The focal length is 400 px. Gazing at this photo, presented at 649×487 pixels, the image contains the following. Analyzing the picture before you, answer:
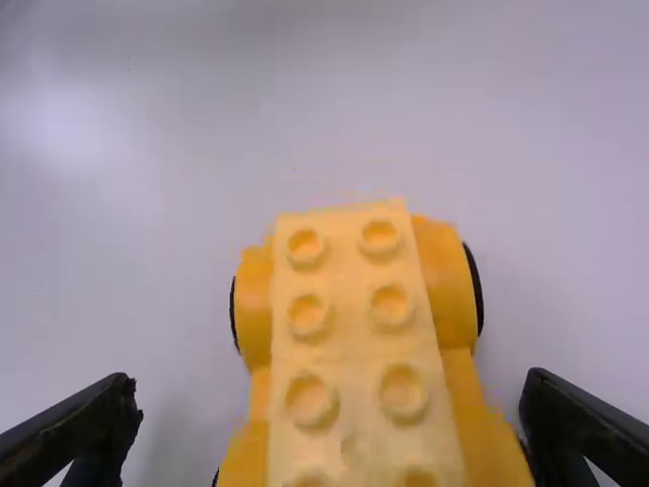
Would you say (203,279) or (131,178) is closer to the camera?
(203,279)

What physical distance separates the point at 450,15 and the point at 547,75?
0.241 feet

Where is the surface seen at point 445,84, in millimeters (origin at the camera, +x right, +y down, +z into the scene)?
(55, -75, 182)

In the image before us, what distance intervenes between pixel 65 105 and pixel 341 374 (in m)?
0.247

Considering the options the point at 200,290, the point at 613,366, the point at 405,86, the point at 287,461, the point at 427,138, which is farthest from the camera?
the point at 405,86

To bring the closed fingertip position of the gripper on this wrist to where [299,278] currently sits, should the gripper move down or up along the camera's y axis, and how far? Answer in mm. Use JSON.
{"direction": "up", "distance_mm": 28}

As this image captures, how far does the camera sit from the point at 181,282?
5.52 inches

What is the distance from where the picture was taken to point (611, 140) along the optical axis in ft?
0.480

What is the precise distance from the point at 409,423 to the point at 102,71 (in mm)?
277

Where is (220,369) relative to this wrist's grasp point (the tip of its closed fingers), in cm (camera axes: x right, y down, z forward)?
(-3.2, 0.2, 2.4)

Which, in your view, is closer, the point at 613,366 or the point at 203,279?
the point at 613,366

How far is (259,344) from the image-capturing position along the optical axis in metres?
0.092

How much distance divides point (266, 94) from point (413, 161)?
90 mm

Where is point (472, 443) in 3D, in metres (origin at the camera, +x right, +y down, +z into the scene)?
(0.026, 0.035, 0.070)

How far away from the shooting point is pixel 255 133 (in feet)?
0.602

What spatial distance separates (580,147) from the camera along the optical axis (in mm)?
147

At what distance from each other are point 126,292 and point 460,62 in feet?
0.589

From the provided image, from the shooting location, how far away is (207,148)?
183 mm

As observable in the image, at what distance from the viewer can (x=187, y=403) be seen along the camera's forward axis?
0.375ft

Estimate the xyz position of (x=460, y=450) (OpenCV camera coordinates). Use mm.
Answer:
(21, 31, 61)

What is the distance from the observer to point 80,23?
302 mm

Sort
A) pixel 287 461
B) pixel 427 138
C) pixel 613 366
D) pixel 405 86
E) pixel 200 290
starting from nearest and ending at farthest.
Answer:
pixel 287 461, pixel 613 366, pixel 200 290, pixel 427 138, pixel 405 86

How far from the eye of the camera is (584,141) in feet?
0.486

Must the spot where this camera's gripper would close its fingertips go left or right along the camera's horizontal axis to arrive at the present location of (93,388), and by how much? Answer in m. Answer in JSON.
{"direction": "left", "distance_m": 0.049}

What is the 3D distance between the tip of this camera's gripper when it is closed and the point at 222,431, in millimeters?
35

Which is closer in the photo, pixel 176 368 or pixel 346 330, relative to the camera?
pixel 346 330

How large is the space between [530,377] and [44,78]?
0.315 meters
